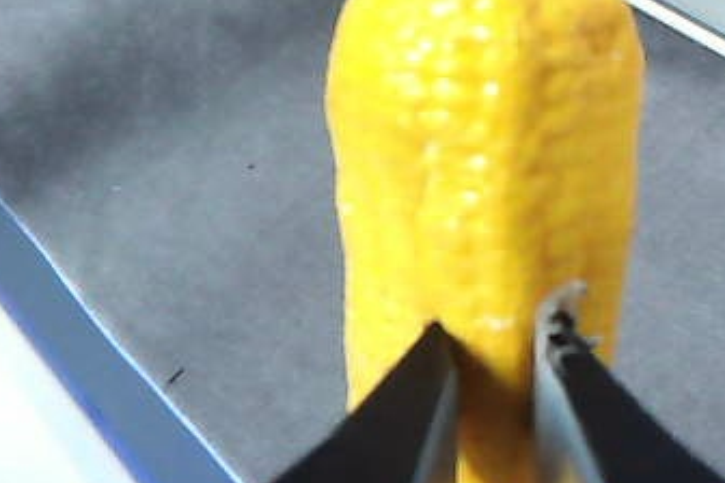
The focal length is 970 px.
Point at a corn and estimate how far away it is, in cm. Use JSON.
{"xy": [486, 57], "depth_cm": 11.5}
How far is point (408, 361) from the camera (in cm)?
11.6
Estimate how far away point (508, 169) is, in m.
0.12
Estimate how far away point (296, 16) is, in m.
0.51
